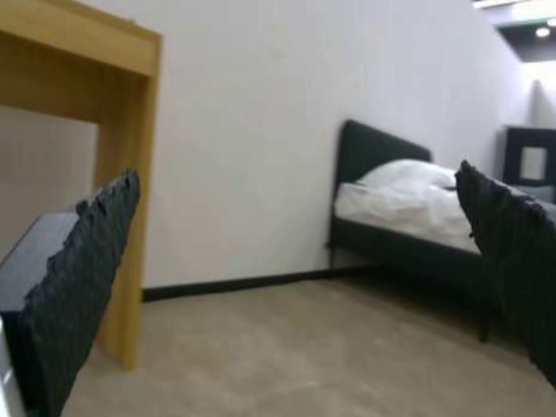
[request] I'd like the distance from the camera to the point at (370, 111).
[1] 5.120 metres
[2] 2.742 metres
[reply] 2
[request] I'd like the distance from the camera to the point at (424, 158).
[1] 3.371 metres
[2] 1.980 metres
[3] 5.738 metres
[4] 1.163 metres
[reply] 1
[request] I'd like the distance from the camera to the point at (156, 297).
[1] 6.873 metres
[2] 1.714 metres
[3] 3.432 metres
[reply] 2
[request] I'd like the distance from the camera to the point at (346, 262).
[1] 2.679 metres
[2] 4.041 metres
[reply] 1
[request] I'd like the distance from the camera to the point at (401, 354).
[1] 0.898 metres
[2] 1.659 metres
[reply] 2
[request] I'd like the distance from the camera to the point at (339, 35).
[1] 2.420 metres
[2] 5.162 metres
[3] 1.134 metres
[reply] 1
